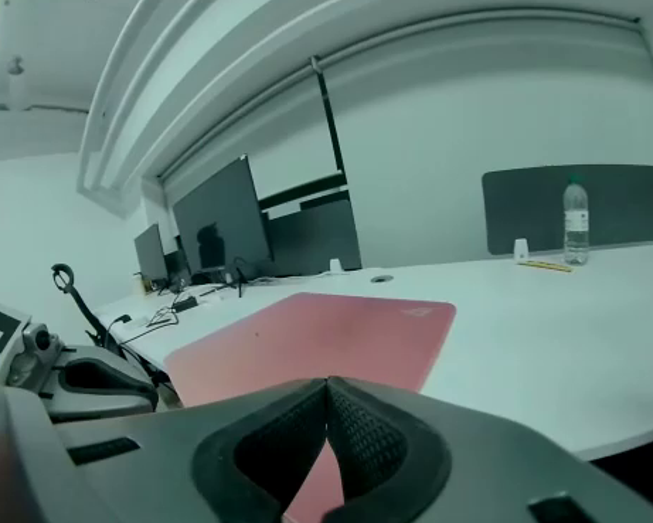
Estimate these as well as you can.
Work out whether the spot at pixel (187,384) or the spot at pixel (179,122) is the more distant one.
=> spot at pixel (179,122)
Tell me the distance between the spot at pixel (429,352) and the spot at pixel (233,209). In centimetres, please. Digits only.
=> 72.0
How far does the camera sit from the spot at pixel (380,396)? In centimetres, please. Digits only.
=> 7.7
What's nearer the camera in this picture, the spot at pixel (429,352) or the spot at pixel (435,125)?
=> spot at pixel (429,352)
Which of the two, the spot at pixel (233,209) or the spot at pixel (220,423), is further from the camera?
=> spot at pixel (233,209)
